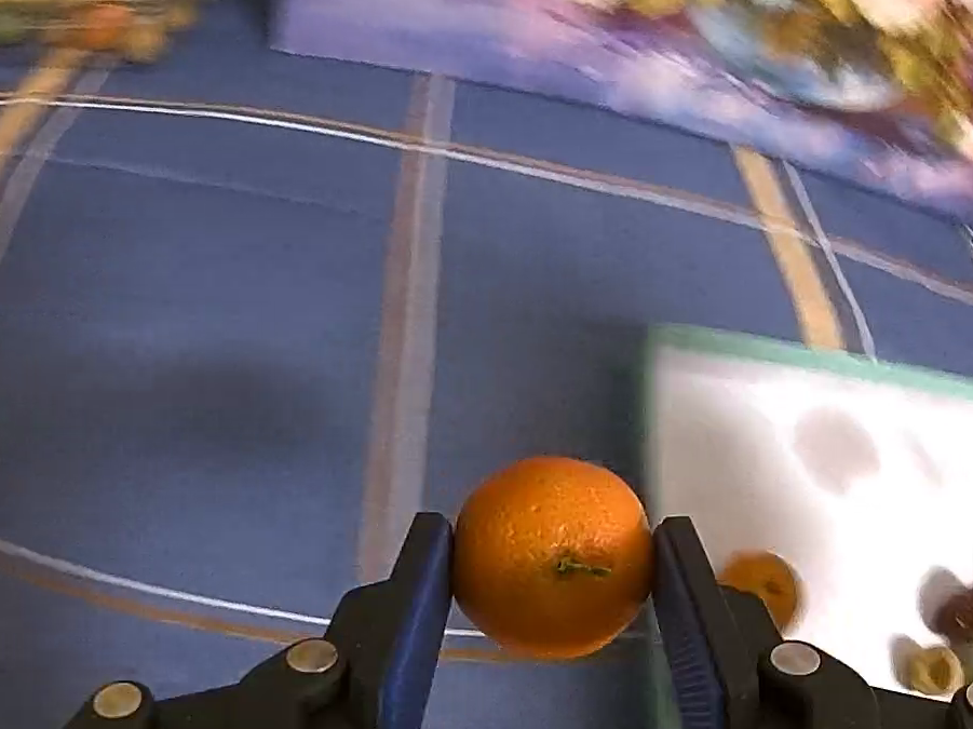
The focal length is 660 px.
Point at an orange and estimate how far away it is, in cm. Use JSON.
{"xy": [554, 543], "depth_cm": 10.5}
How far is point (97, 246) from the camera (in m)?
0.233
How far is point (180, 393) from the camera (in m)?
0.217
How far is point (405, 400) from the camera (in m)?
0.245
